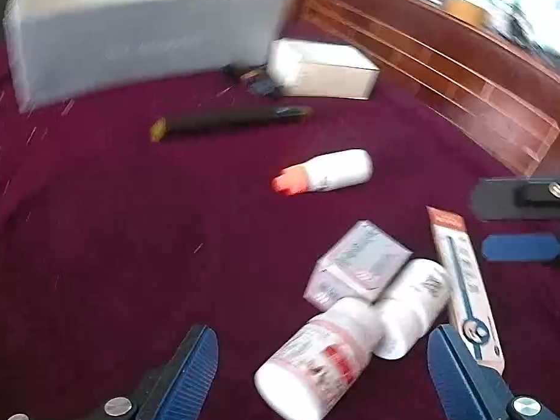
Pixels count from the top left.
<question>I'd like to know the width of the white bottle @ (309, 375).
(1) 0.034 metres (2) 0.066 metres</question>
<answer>1</answer>
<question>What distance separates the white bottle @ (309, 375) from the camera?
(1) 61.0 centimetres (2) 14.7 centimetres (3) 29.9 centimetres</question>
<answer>2</answer>
